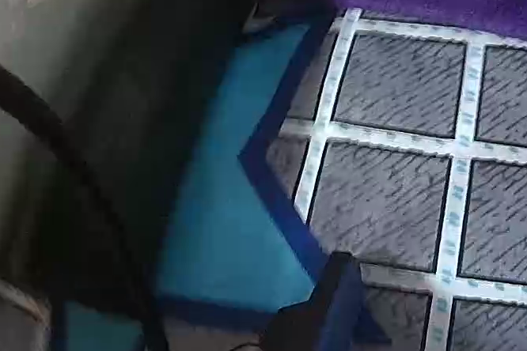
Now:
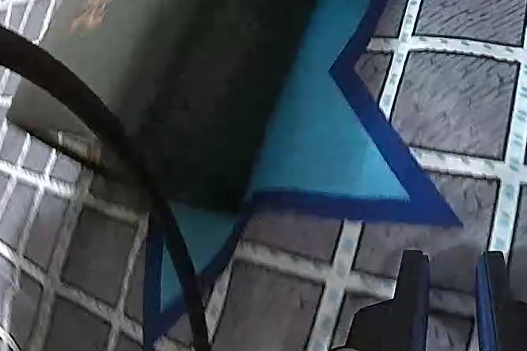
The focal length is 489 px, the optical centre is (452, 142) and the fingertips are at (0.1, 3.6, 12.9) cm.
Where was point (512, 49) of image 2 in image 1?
[443, 141]
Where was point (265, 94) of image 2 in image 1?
[166, 181]
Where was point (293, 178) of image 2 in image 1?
[202, 285]
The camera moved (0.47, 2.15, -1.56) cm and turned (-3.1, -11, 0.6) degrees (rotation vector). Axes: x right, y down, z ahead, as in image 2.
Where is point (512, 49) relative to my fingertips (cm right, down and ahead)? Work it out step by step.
Same point in image 1: (443, 141)
Lens distortion: small
With the camera's turn undone = (443, 141) rotated by (3.1, 11, -0.6) degrees = (538, 114)
Parallax in y = 114 - 49 = 65 px
Pixels from centre = 114 - 142 = -28 px
Depth = (focal length · move down - pixels from centre · move ahead) / parallax = (489 · 2.15 - (-28) · (-1.56)) / 65 = (1051.35 - 43.68) / 65 = 1007.67 / 65 = 15.5 cm
Right of the camera = (x - centre x) · depth / focal length = (512 - 452) · 15.5 / 489 = 1.9 cm
Down from the camera = (y - centre y) · depth / focal length = (49 - 142) · 15.5 / 489 = -2.9 cm
Offset = (right, down, depth) - fingertips = (1.9, -2.9, 15.5) - (0.1, 3.6, 12.9) = (1.8, -6.5, 2.6) cm
If I closed now, would that point be between the fingertips? no
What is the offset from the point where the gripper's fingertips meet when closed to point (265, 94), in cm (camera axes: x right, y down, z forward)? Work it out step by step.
Same point in image 1: (166, 181)
Lens distortion: too large to triangulate
Estimated depth ≈ 15.1 cm
Right of the camera ≈ -6.1 cm
Down from the camera ≈ -1.6 cm
Offset = (right, down, depth) - fingertips = (-6.1, -1.6, 15.1) - (0.1, 3.6, 12.9) = (-6.2, -5.2, 2.2) cm
If I closed now, would that point be between the fingertips? no
